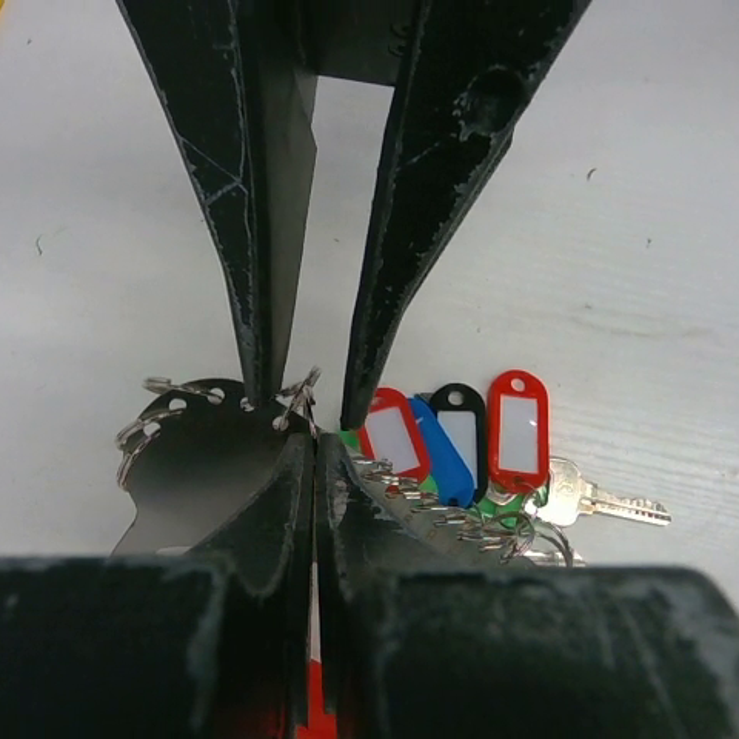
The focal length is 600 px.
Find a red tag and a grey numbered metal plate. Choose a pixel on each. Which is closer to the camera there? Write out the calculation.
Red tag: pixel (519, 396), depth ≈ 23.1 cm
Grey numbered metal plate: pixel (211, 458), depth ≈ 14.6 cm
Compare the depths: 14.6 < 23.1
Closer: grey numbered metal plate
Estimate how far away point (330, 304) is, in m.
0.251
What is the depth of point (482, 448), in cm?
22.4
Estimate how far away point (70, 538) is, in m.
0.230
